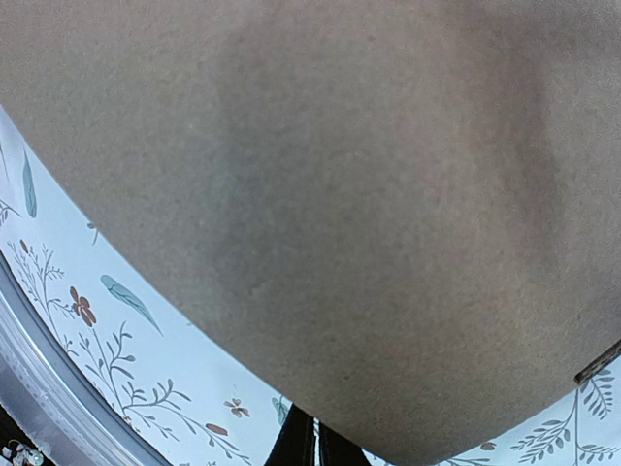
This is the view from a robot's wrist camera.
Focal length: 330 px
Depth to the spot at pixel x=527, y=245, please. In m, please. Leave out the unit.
0.035
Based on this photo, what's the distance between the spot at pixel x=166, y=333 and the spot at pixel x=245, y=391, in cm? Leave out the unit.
3.5
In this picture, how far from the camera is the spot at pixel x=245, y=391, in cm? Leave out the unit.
10.6
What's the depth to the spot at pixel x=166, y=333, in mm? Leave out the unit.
106
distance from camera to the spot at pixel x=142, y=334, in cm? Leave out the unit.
11.1
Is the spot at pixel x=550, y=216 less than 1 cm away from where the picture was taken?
nope
